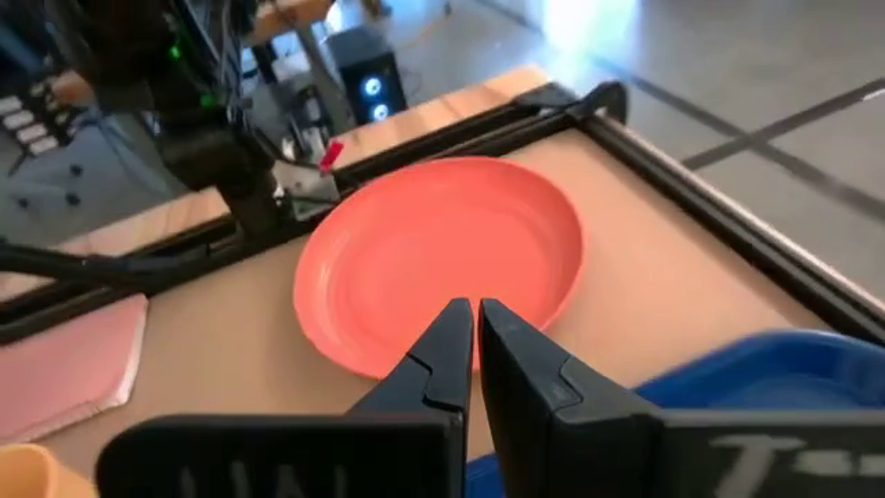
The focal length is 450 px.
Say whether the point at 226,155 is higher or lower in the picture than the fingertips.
Higher

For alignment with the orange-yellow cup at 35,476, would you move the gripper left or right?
Left

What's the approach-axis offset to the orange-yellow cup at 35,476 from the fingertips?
8.9 centimeters

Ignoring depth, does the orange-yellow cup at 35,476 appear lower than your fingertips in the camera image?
Yes

